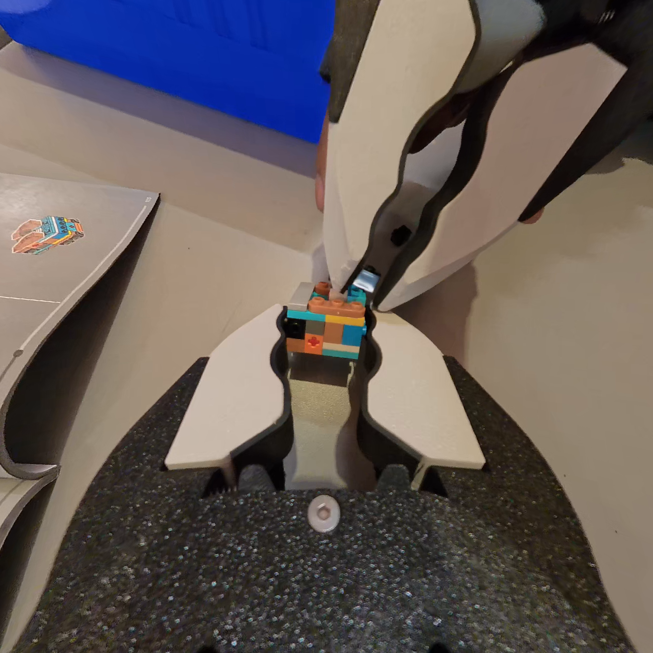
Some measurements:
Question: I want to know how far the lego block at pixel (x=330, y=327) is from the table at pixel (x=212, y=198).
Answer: Around 13.9 cm.

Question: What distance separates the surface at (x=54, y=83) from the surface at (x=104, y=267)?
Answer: Around 19.3 cm, point to point.

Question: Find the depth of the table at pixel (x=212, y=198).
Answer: Estimated at 18.7 cm.

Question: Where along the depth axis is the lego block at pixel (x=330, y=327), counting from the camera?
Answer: The lego block at pixel (x=330, y=327) sits about 11.5 cm away.

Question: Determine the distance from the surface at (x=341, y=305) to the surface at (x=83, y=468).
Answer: ~14.6 cm

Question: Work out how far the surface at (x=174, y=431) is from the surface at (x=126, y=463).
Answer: Somewhere around 1.1 cm.

